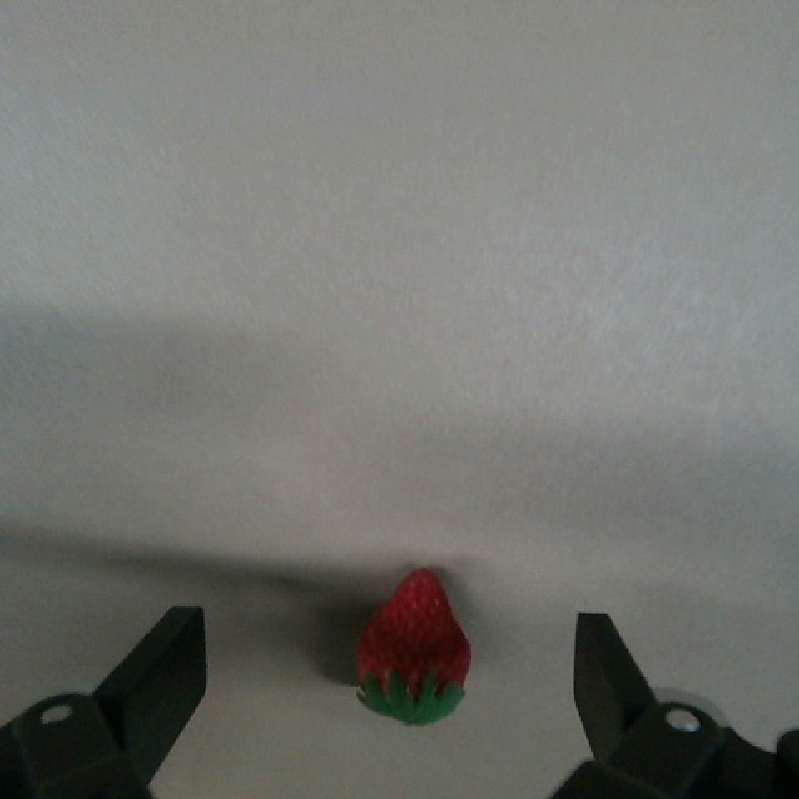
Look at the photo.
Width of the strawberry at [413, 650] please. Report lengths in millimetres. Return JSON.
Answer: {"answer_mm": 30}
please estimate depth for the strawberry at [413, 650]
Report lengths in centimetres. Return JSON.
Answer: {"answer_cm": 17}
